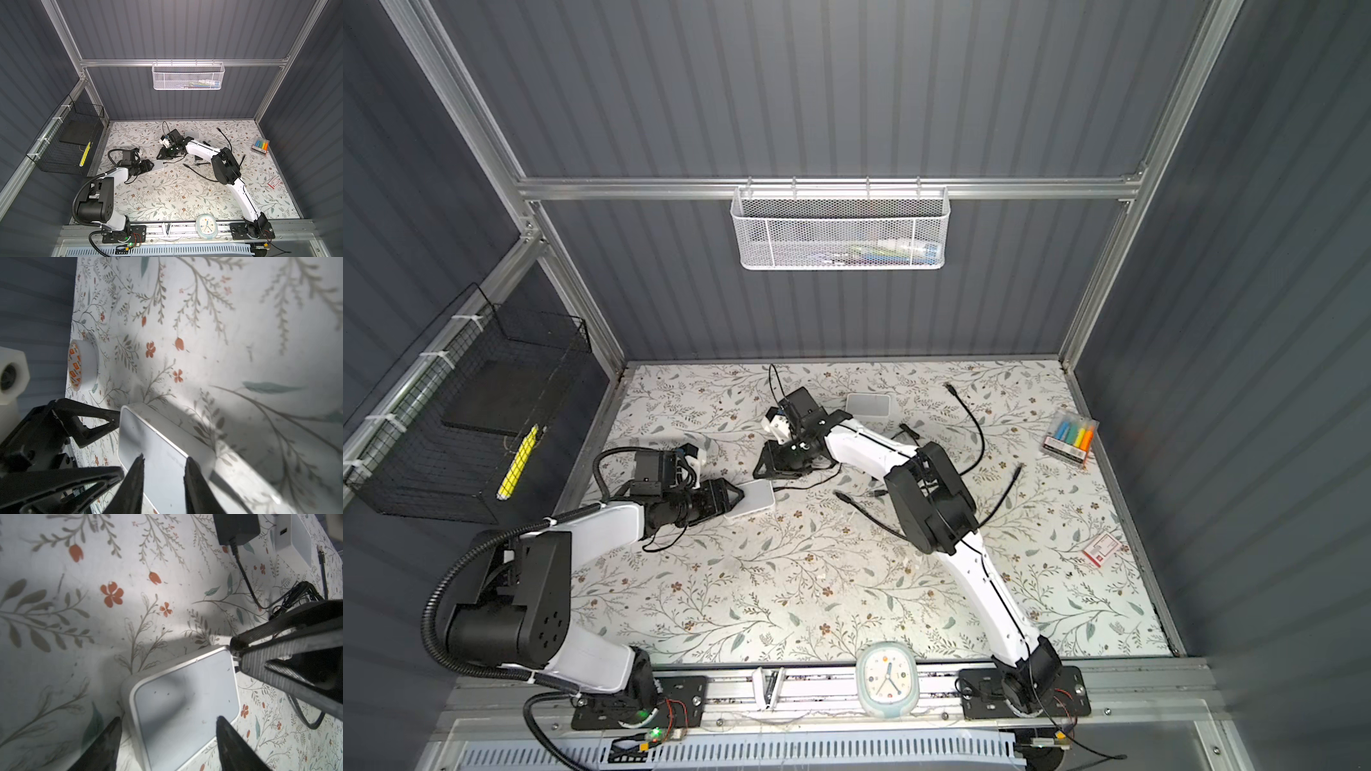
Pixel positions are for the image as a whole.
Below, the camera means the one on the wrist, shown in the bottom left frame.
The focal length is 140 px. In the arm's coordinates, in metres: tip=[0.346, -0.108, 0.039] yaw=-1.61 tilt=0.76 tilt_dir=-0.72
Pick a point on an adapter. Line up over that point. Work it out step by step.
Adapter: at (239, 529)
Where the gripper would land: (164, 723)
Offset right in the image ≈ 0.089 m
Offset up in the image ≈ 0.170 m
Image right, in the arm's axes = (cos(yaw), sin(yaw)) = (cos(-1.61), sin(-1.61)) = (-0.039, -0.999)
Image up, in the arm's axes = (-sin(yaw), cos(yaw)) = (0.999, -0.039)
Move = offset right × image right + offset up × image up = 0.089 × (-0.039, -0.999) + 0.170 × (0.999, -0.039) = (0.166, -0.096) m
New position = tip + move = (0.346, -0.108) + (0.166, -0.096) = (0.512, -0.204) m
Distance to move = √(0.166² + (-0.096)²) = 0.192 m
Lined up before the move (within 0.02 m)? 0.192 ≥ 0.02, so no
